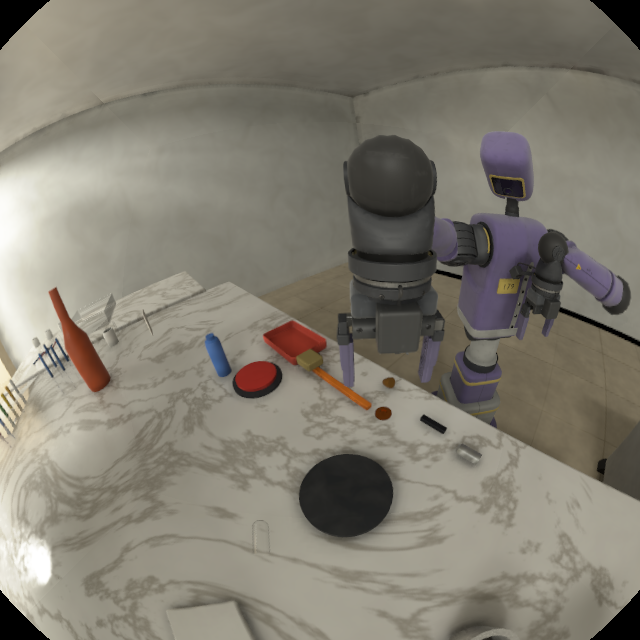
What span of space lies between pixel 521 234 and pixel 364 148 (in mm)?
508

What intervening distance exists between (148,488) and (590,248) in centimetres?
385.0

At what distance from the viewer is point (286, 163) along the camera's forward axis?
2.979 m

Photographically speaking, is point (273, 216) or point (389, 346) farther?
point (273, 216)

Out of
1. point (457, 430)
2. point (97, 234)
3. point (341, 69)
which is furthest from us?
point (341, 69)

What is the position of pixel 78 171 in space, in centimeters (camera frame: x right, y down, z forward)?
(-252.7, -155.4, 142.4)

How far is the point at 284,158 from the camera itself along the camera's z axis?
2.931 metres

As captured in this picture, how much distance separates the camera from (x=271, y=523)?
31.0 cm

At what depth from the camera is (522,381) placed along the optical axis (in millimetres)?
1439

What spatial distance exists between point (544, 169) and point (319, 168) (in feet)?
10.167

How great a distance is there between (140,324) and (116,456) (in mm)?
836

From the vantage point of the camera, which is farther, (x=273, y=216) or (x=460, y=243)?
(x=273, y=216)

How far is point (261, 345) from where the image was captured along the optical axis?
0.775m

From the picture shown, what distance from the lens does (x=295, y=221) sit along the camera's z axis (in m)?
3.400

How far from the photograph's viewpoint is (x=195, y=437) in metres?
0.476

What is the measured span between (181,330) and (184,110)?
9.233 ft

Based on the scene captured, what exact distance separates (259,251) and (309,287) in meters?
0.849

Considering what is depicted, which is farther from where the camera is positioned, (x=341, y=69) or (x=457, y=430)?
(x=341, y=69)

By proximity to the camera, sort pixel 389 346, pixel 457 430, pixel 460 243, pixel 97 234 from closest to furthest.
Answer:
pixel 389 346
pixel 457 430
pixel 460 243
pixel 97 234

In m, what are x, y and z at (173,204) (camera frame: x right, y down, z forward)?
(-1.650, -1.301, 2.304)

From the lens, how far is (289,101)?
2.595 meters

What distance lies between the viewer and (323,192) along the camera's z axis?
3515 mm

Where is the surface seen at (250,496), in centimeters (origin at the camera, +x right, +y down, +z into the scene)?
(-12.2, 30.9, 35.5)
